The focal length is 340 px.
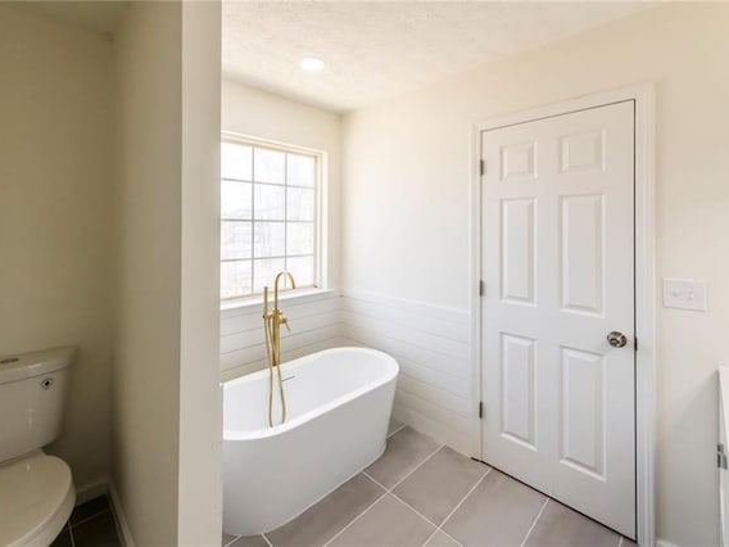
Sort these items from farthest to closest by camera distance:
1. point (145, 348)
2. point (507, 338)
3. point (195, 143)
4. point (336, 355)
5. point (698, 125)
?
1. point (336, 355)
2. point (507, 338)
3. point (698, 125)
4. point (145, 348)
5. point (195, 143)

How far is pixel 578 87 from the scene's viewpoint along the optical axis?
5.84 ft

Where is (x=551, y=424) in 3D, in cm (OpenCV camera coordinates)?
(105, 85, 194)

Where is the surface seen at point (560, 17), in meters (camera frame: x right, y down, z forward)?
(0.92, -1.21, 1.63)

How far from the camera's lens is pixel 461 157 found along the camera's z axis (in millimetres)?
2248

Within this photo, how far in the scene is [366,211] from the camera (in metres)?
2.86

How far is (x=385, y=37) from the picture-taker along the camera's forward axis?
1769mm

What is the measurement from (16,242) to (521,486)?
294cm

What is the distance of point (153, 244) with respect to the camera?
116cm

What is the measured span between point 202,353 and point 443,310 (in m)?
1.75

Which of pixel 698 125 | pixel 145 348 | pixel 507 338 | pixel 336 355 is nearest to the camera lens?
pixel 145 348

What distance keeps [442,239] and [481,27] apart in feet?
3.94

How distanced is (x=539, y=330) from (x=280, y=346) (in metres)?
1.77

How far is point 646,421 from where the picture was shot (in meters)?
1.63

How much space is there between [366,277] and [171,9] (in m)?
2.16

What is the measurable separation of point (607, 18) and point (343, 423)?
244cm

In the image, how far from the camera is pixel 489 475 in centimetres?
211

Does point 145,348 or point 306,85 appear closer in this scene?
point 145,348

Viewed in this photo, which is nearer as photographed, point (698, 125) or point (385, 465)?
point (698, 125)

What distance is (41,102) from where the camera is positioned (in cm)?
157

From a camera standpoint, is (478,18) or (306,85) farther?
(306,85)

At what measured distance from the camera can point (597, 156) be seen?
1.73 metres

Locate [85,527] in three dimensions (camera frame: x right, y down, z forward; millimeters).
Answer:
(-1365, 1238, 1612)
